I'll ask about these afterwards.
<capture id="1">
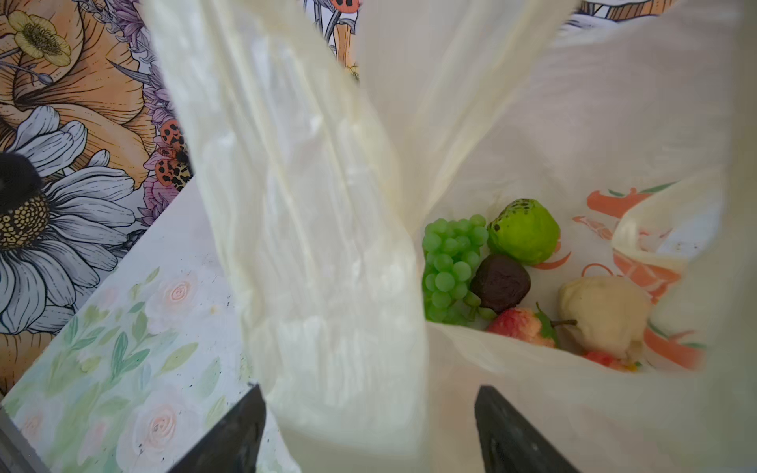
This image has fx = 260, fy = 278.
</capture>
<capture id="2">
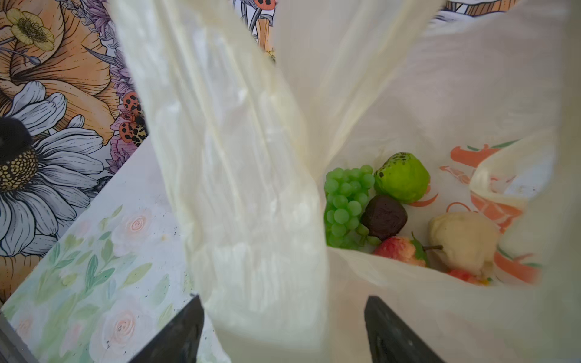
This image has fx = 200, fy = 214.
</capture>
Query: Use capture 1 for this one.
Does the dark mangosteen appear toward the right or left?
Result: right
